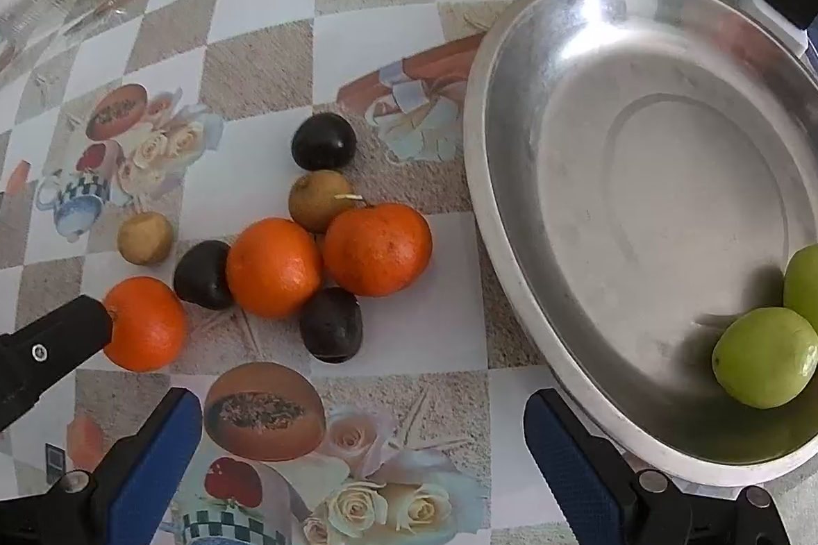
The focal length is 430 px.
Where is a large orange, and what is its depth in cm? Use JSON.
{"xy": [275, 266], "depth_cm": 14.1}
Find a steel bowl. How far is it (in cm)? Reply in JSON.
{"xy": [653, 157], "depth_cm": 15.3}
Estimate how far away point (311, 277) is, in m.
0.15
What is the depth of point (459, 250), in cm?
16.1
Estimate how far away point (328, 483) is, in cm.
14.8
